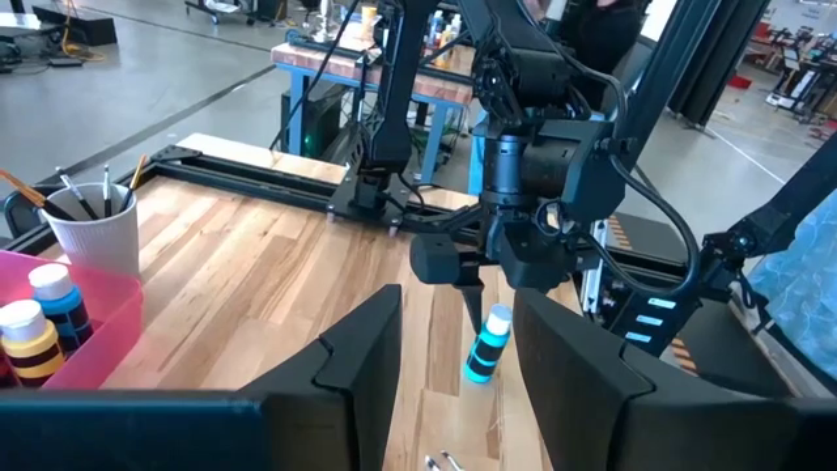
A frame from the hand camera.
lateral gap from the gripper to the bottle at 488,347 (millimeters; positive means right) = +62
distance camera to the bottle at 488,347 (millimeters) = 462
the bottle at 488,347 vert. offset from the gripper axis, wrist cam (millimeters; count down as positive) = +213
